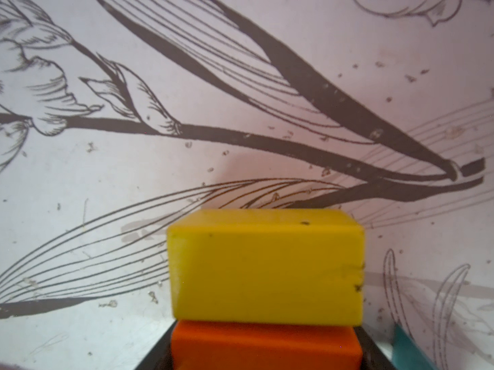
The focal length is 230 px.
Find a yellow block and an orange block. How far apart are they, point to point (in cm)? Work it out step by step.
Yellow block: at (266, 267), depth ≈ 6.9 cm
Orange block: at (266, 362), depth ≈ 7.0 cm
Difference across the image ≈ 2.7 cm
Depth difference = 7.0 - 6.9 = 0.1 cm
Straight-line distance = sqrt(difference across the image^2 + depth difference^2) = sqrt(2.7^2 + 0.1^2) = 2.7 cm
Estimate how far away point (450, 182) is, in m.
0.091
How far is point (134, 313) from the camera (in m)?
0.109
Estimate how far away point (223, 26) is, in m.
0.090
